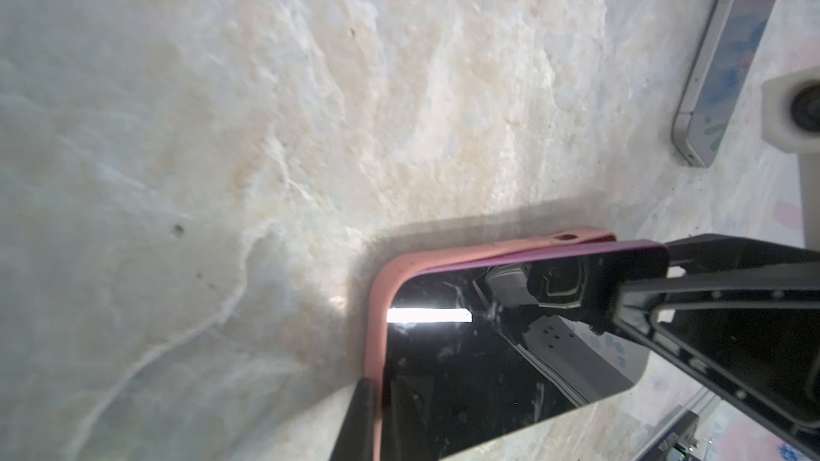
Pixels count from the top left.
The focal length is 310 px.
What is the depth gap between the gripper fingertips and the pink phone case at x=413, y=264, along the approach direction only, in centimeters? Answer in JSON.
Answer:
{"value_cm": 1.7}
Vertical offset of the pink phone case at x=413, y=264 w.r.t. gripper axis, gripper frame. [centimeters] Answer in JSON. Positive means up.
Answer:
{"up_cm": 3.3}
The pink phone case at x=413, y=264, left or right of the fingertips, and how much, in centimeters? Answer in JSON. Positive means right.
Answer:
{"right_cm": 1.0}
